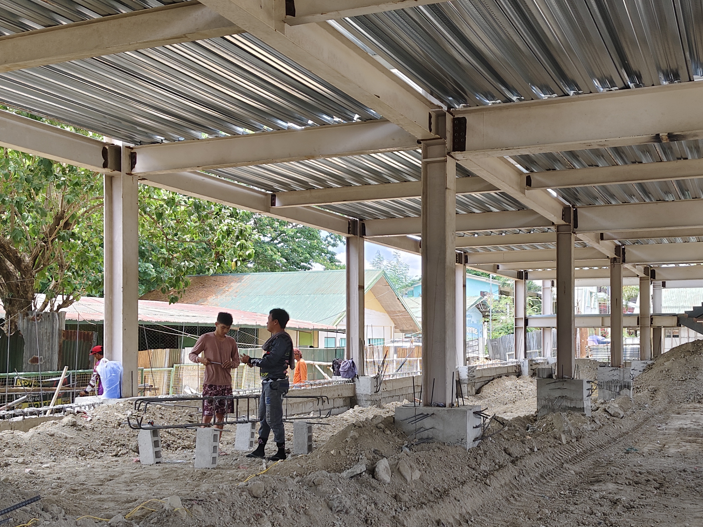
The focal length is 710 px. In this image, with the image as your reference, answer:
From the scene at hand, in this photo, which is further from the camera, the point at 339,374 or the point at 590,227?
the point at 339,374

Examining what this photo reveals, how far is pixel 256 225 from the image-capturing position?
4329cm

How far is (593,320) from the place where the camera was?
3168cm

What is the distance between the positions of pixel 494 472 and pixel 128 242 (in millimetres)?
7962

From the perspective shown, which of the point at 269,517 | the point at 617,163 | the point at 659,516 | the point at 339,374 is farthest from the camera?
the point at 339,374

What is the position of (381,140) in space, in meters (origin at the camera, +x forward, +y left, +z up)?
(11.23, -0.48, 1.87)

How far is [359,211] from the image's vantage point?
19655 millimetres

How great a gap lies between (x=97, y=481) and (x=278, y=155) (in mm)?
5765

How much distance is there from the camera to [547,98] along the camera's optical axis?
32.5ft

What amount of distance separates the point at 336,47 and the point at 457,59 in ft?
5.21

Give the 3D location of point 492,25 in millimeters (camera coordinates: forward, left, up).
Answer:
(7845, -1533, 2549)

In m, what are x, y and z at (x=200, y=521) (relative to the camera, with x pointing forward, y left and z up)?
(5.88, 1.23, -2.13)

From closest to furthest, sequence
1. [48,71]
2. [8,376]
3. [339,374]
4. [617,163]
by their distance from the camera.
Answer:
1. [48,71]
2. [617,163]
3. [8,376]
4. [339,374]

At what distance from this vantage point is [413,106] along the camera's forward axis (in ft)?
32.6

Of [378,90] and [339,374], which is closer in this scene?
[378,90]

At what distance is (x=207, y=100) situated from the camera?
1089cm

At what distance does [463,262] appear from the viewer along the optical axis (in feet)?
87.4

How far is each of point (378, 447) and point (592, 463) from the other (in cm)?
415

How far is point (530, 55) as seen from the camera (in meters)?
8.55

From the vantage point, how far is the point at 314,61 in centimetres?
767

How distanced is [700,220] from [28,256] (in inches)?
613

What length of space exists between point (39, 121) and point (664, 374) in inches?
857

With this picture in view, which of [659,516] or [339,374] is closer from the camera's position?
[659,516]
